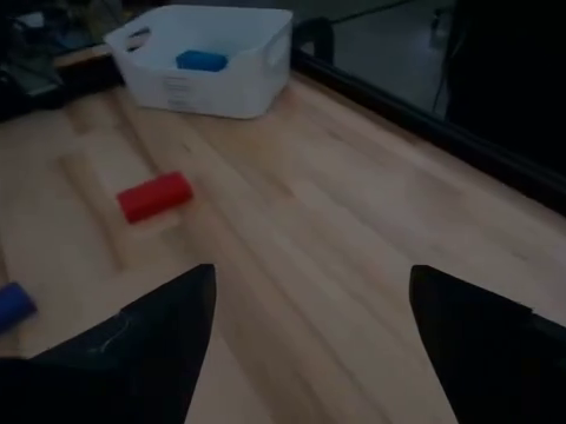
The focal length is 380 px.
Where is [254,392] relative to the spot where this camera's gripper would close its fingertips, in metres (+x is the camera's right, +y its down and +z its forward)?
(-0.026, 0.085, 0.110)

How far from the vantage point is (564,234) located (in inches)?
11.60

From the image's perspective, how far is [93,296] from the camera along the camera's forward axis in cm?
27.3

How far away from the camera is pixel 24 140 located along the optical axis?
435mm

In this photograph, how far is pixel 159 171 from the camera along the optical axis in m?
0.38

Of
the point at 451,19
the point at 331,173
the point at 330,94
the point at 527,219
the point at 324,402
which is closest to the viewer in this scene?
the point at 324,402

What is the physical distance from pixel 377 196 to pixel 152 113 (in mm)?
294

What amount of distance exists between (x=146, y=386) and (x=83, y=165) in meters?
0.39

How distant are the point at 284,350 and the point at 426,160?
0.23m

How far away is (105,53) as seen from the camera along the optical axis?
59.1 centimetres

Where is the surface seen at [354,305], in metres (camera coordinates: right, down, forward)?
(0.048, 0.063, 0.258)

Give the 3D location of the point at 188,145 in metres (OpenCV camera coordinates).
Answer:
(-0.102, -0.071, 0.409)

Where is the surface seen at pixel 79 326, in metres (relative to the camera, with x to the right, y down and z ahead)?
(-0.138, 0.078, 0.256)

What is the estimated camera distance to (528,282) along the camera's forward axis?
0.869 feet

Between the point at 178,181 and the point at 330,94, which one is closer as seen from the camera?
the point at 178,181

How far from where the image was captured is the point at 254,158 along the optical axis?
387 millimetres

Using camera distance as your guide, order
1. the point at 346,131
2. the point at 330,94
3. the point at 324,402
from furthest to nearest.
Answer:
the point at 330,94
the point at 346,131
the point at 324,402

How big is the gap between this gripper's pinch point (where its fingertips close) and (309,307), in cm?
15.6

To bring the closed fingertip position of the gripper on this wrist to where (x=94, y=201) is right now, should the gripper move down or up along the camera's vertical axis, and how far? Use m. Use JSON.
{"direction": "up", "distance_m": 0.028}

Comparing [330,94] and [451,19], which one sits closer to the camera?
[330,94]

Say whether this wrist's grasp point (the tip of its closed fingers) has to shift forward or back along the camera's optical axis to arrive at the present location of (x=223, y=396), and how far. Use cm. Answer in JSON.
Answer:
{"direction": "forward", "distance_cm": 11.0}

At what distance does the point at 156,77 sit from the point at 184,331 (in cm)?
41.5

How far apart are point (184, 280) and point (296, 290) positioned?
18.5 centimetres

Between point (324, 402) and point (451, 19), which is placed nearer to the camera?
point (324, 402)

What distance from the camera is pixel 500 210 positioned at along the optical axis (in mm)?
317

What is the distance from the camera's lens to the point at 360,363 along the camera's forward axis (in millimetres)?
229

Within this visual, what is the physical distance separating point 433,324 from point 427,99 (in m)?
2.28
